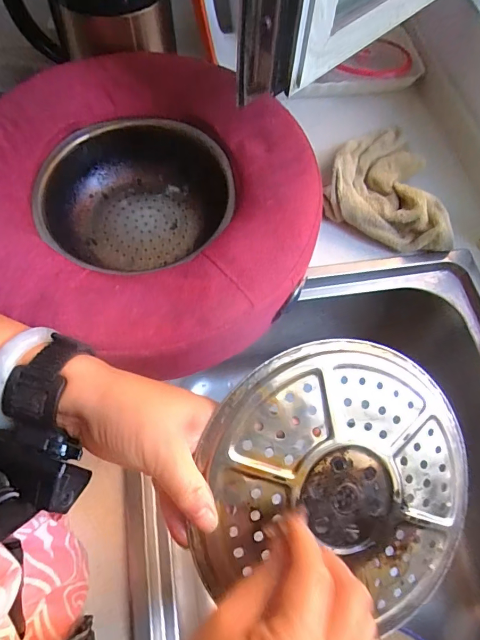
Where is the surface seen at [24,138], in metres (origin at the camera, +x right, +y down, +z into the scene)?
(-0.238, -0.201, 0.467)

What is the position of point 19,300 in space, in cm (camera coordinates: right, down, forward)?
(-20.0, -1.8, 38.4)

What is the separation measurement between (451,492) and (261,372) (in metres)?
0.171

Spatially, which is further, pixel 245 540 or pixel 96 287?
pixel 96 287

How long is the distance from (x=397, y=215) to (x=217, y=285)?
28.3cm

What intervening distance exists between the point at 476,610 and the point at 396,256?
457 millimetres

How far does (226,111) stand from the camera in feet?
1.678

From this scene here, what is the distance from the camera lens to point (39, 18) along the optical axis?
638 mm

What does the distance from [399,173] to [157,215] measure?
1.146 feet

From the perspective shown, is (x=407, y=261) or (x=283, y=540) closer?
(x=283, y=540)

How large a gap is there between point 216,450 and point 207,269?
7.75 inches

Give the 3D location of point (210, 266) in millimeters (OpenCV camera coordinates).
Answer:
(-28, -52, 412)

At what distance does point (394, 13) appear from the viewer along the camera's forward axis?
17.79 inches

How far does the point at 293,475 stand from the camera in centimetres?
27.4

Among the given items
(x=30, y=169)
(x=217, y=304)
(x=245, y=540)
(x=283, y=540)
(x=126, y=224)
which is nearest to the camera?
(x=283, y=540)

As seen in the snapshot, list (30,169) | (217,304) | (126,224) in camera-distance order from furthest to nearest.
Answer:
(126,224) > (30,169) > (217,304)

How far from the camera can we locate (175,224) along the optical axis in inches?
20.93

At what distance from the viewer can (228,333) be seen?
37.8 cm

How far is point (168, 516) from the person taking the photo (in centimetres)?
27.2

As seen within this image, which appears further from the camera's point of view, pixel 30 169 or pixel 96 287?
pixel 30 169

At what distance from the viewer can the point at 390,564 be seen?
0.949 feet

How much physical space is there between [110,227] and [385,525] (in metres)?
0.435

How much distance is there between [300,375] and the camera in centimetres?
28.0
